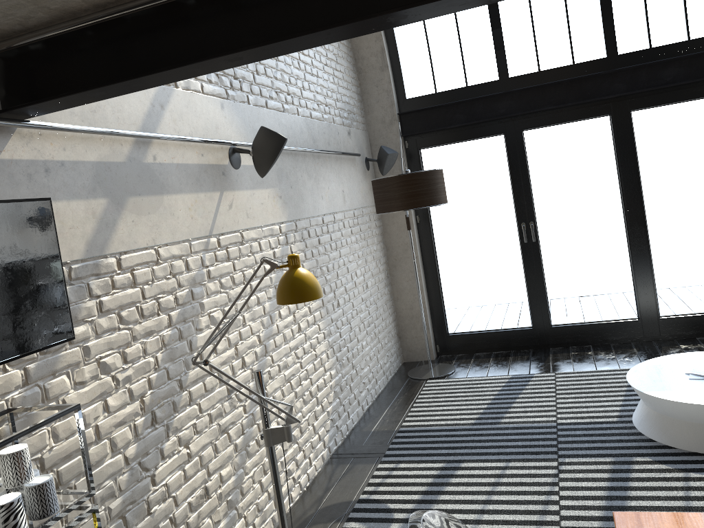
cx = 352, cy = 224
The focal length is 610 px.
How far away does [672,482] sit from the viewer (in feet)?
10.9

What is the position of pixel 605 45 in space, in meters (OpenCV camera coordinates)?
(2.42, -1.71, 5.81)

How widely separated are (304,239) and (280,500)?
2.17 metres

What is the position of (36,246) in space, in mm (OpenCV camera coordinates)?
(-878, 61, 1692)

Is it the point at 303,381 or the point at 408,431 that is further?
the point at 408,431

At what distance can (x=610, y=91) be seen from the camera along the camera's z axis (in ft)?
19.1

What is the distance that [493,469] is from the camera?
3.78 meters

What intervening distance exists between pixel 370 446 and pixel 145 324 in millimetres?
2382

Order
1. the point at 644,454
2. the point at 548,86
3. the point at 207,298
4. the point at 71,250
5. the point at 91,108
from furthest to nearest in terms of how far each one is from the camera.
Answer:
1. the point at 548,86
2. the point at 644,454
3. the point at 207,298
4. the point at 91,108
5. the point at 71,250

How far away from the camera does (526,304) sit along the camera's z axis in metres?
8.51

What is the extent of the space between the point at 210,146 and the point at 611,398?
3.50m

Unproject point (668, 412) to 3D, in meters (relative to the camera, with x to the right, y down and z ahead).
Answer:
(1.96, 1.17, 3.77)

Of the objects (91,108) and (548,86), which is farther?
(548,86)

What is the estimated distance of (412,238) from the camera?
6.42 meters

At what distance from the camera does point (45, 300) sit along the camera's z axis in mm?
1697

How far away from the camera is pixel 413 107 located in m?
6.43

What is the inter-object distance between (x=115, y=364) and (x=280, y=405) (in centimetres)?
150

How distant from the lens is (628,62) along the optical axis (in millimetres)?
5768

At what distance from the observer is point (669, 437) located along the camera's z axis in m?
3.74

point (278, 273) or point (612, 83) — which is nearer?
point (278, 273)

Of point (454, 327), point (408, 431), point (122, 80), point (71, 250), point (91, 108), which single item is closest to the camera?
point (122, 80)

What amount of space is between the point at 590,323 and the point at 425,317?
1653 millimetres

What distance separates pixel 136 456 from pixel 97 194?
109 centimetres
